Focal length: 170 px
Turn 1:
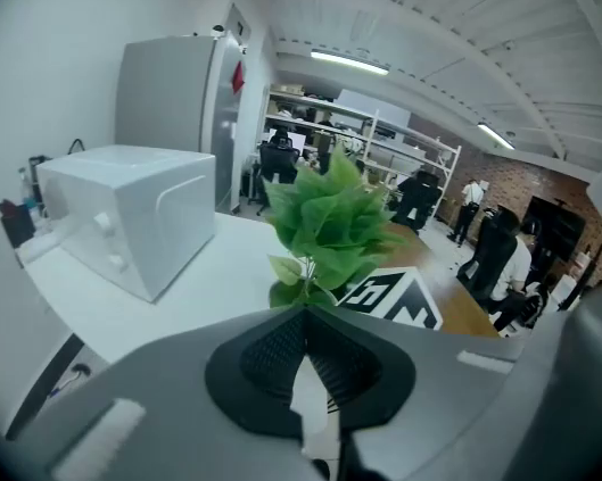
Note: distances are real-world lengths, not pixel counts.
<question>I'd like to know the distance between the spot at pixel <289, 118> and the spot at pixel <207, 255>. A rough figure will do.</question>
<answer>~3.1 meters</answer>
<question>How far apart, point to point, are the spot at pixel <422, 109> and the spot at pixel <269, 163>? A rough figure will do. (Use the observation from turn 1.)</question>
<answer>~3.6 meters</answer>
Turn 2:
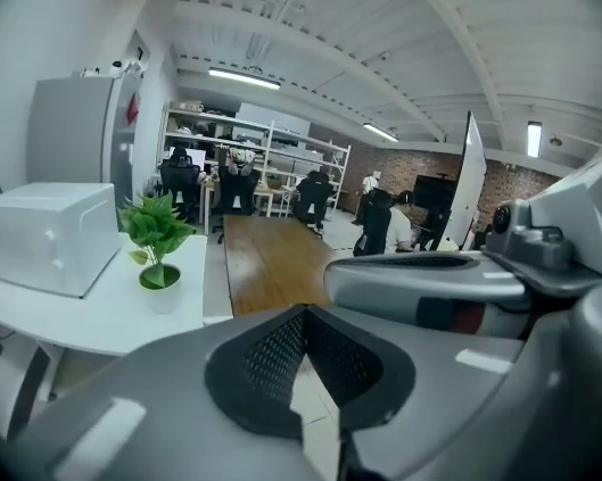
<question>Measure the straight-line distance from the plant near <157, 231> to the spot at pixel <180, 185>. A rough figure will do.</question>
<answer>~2.2 meters</answer>
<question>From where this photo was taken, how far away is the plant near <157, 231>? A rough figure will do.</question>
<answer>~0.3 meters</answer>
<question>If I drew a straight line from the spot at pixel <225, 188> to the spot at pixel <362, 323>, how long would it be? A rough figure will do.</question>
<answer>~2.2 meters</answer>
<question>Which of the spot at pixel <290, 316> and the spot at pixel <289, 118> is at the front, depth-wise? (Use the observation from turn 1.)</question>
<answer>the spot at pixel <290, 316></answer>
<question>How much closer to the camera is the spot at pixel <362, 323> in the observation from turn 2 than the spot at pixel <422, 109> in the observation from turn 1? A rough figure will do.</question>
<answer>2.5 meters</answer>
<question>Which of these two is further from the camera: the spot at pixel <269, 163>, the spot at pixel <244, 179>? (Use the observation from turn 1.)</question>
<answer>the spot at pixel <244, 179></answer>
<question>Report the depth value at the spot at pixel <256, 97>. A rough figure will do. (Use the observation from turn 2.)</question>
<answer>~2.9 meters</answer>
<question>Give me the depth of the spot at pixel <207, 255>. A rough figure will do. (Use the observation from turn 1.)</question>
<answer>~0.4 meters</answer>
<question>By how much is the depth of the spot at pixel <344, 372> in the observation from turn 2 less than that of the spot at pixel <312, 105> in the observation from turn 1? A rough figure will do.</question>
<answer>2.5 meters</answer>
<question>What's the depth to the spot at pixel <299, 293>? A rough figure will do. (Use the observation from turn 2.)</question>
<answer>~0.6 meters</answer>
